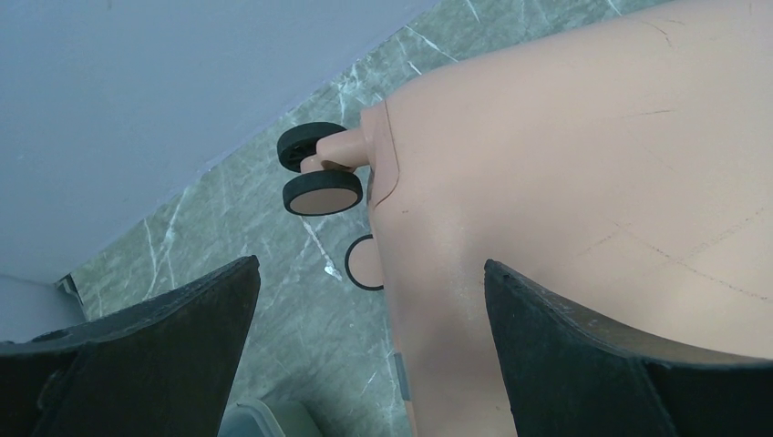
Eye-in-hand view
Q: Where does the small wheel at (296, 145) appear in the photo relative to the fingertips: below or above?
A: The small wheel at (296, 145) appears above the fingertips in the photo.
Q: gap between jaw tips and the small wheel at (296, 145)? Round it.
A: That's about 14 centimetres.
